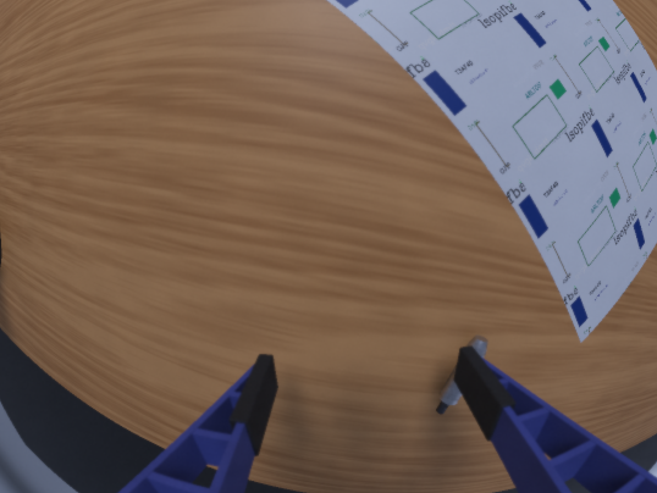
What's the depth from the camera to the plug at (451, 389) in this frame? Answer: 128 mm
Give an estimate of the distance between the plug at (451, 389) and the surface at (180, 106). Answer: 205 mm
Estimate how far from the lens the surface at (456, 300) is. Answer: 129 mm
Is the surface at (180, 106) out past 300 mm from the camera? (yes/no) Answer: no
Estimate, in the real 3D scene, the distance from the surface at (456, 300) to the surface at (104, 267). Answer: 208 mm
